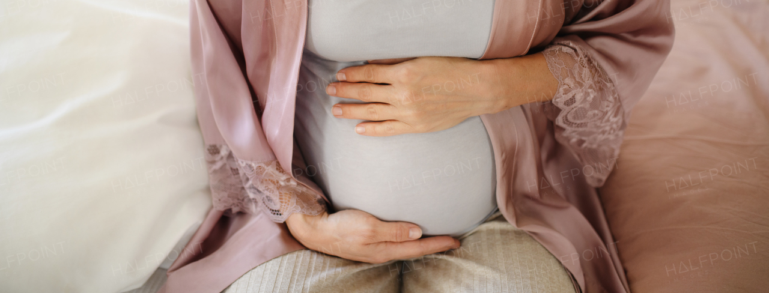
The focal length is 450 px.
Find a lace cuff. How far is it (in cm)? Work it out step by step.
Pixel: (585, 110)
Endpoints: (565, 41), (605, 179)
Size in the image = √((605 − 565)² + (179 − 41)²) = 144 px
Physical size ≈ 16.0 cm
Distance from the camera = focal length × physical size ÷ size in the image = 450 × 16.0 ÷ 144 = 50.0 cm
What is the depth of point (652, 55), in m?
0.485
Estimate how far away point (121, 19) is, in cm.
49.8
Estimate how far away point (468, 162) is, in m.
0.494
